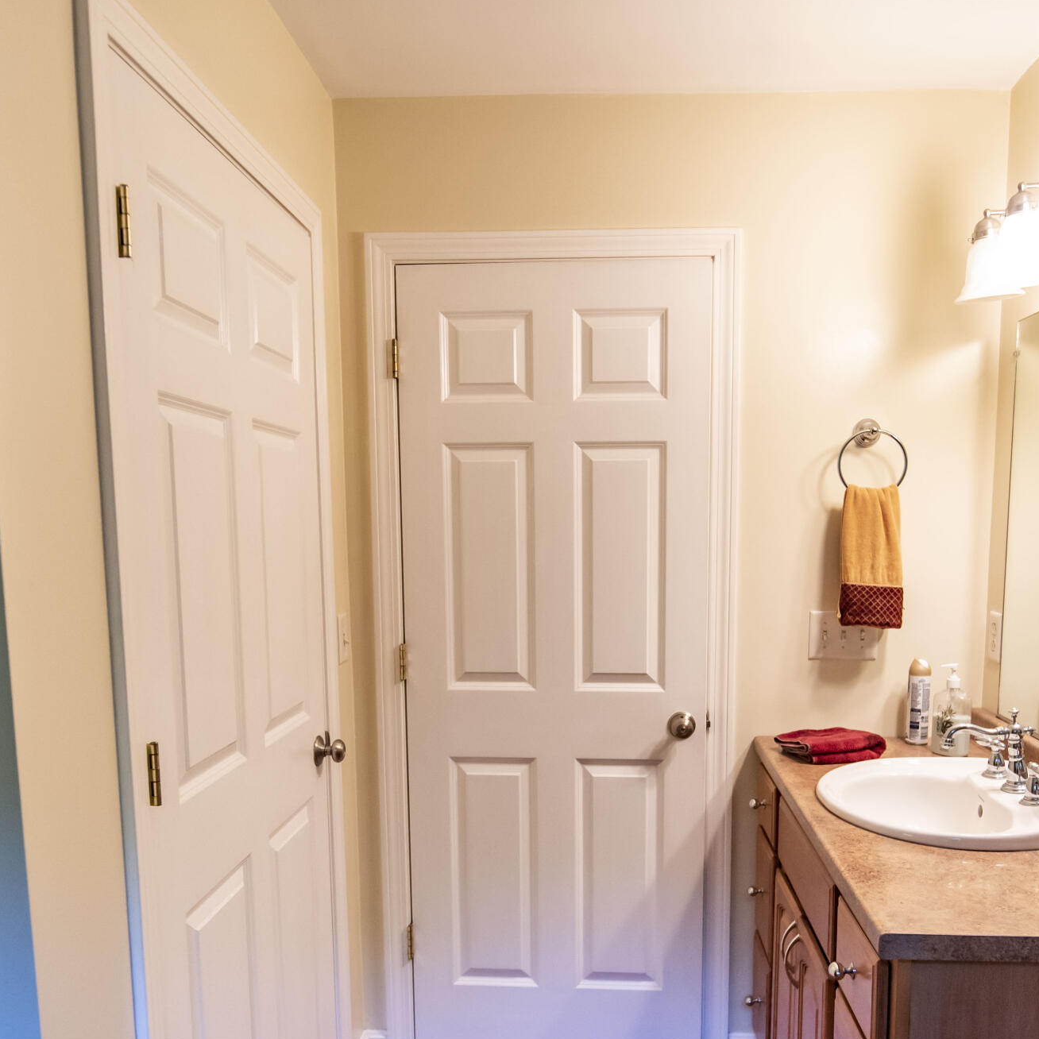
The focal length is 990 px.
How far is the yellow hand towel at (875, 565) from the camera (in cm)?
237.0
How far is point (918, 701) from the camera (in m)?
2.384
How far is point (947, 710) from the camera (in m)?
2.286
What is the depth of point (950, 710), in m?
2.286
